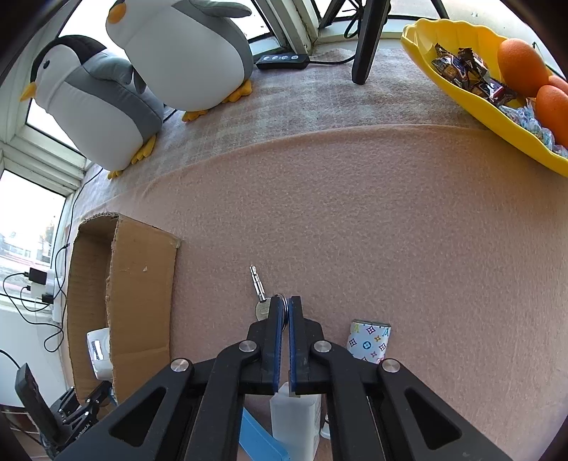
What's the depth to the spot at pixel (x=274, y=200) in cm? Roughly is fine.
~16 centimeters.
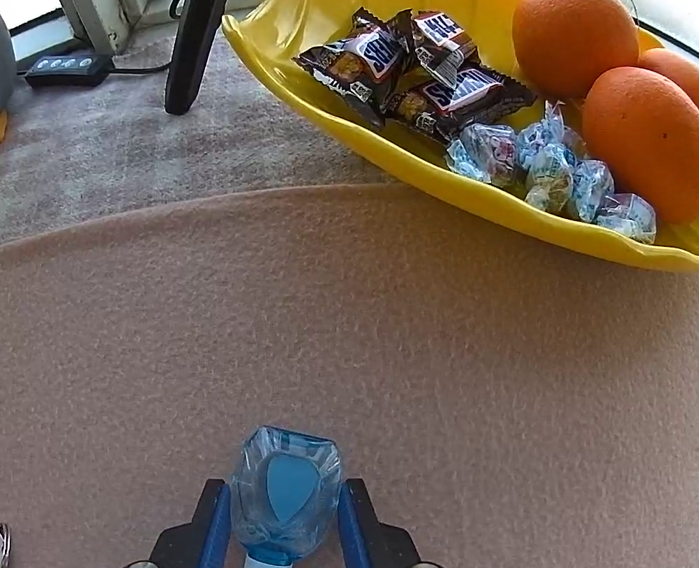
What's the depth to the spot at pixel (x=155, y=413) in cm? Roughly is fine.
~13 centimeters.
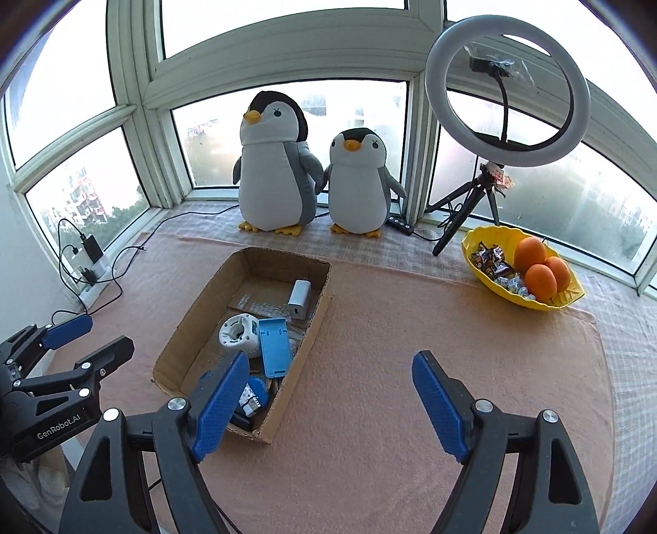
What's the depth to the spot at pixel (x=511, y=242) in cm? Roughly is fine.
~45 centimeters.
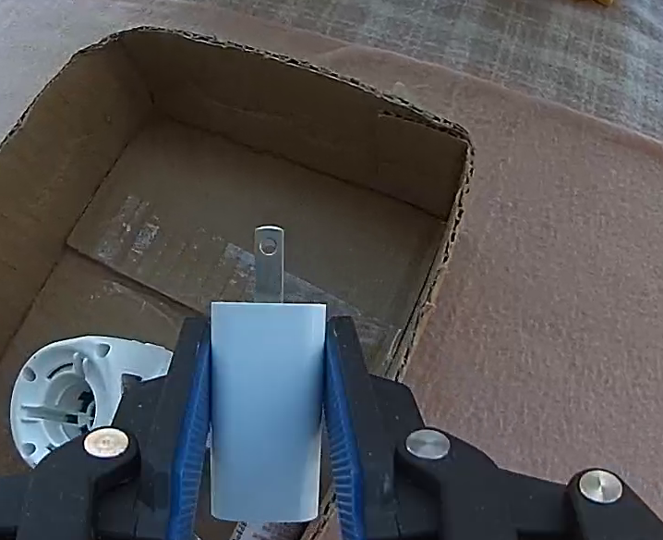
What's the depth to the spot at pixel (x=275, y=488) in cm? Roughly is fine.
~11 centimeters.
